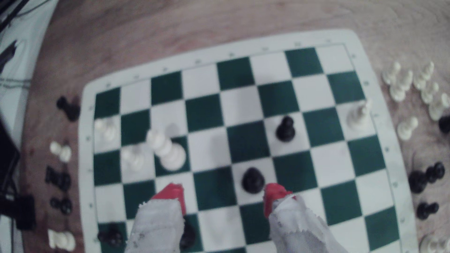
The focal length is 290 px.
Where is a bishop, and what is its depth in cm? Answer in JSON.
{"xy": [252, 180], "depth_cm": 24.0}
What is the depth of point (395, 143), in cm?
25.6
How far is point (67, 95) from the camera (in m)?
0.314
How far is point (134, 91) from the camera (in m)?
0.303
